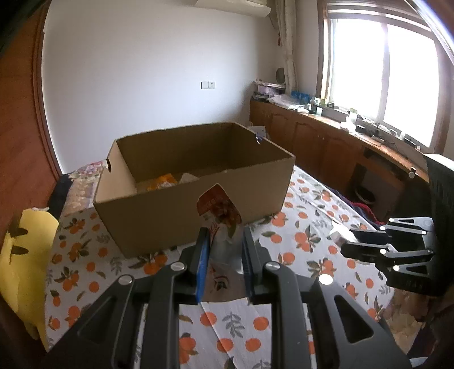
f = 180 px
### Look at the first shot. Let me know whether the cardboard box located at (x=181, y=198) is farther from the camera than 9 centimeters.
Yes

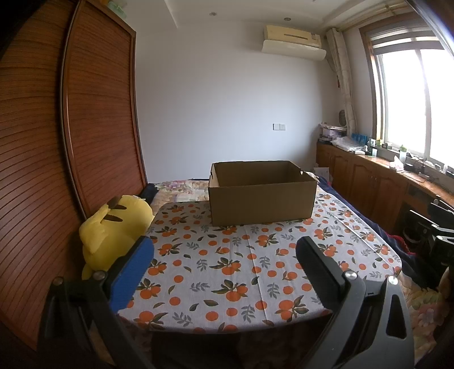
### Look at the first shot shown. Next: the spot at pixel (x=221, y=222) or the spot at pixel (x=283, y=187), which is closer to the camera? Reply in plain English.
Going with the spot at pixel (x=221, y=222).

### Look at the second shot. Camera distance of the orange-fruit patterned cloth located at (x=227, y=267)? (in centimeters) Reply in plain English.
Around 34.7 centimeters.

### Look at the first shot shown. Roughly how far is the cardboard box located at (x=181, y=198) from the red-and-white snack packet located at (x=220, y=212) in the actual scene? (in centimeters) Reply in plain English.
It's about 10.9 centimeters.

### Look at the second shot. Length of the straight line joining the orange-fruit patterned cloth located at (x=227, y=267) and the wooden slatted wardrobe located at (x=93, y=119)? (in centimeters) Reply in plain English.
The distance is about 89.4 centimeters.

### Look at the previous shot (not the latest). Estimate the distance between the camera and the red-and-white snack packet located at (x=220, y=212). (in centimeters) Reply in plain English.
Maybe 11.7 centimeters.

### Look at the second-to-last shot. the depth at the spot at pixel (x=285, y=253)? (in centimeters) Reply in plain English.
Approximately 26.3 centimeters.

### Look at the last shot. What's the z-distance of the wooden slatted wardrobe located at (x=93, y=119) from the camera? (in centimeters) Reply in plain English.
Maybe 64.3 centimeters.

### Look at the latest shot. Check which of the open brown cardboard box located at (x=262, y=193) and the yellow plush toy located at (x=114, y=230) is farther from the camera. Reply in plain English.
I'd go with the yellow plush toy.

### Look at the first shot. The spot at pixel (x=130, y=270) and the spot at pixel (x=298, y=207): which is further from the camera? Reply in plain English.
The spot at pixel (x=298, y=207) is more distant.

